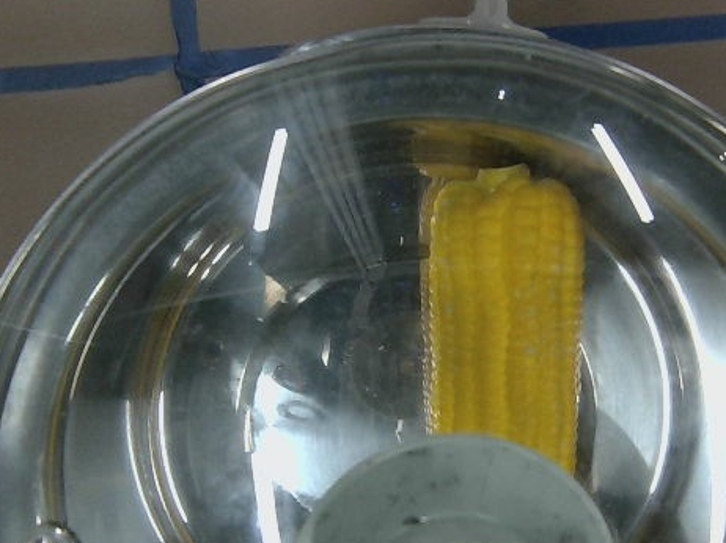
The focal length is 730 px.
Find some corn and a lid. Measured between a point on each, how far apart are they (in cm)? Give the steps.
Corn: pixel (506, 237), depth ≈ 20.5 cm
Lid: pixel (203, 342), depth ≈ 24.4 cm
Difference across the image ≈ 10.1 cm
Depth difference = 24.4 - 20.5 = 3.9 cm
Straight-line distance = √(difference across the image² + depth difference²) = √(10.1² + 3.9²) = 10.8 cm
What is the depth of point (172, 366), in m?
0.236
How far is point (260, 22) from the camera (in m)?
0.285
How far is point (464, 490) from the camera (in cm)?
15.0
